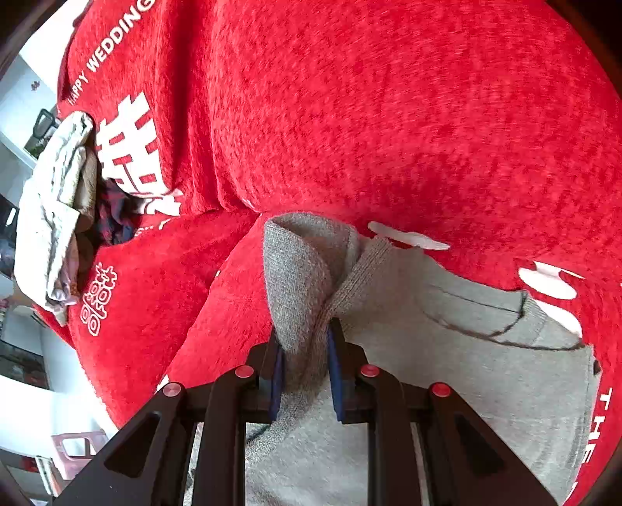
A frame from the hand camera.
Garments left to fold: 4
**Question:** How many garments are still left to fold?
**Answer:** 4 garments

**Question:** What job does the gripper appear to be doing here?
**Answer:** It seems to be handling or folding a piece of clothing laid out on a bed or similar soft surface.

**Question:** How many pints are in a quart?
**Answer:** Two pints

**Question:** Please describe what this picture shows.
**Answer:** A black gripper reaches over a grey knit garment lying on a bright red fuzzy cover printed with white characters, with a small heap of clothes off to the left.

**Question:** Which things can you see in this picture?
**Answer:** A grey knit garment, a red fuzzy cover with white lettering, a pile of other clothes, a black two-jaw gripper and a pinkish plastic stool or chair in the background.

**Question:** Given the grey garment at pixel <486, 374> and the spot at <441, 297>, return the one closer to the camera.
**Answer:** The grey garment at pixel <486, 374>.

